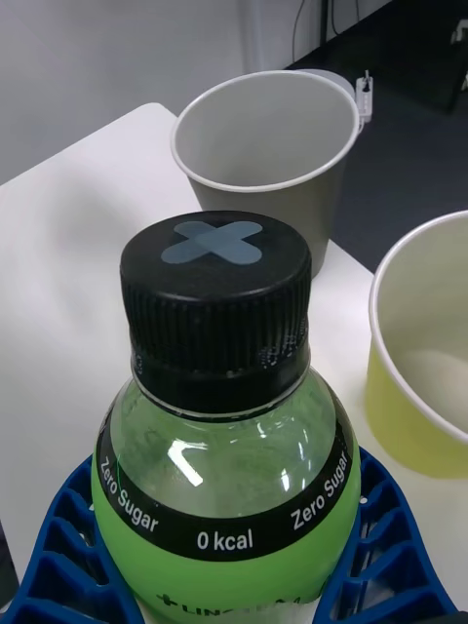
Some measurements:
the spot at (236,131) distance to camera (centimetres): 52.1
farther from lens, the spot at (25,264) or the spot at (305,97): spot at (25,264)
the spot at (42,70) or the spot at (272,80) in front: spot at (272,80)
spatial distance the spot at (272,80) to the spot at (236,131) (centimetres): 7.7
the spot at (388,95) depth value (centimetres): 192.9
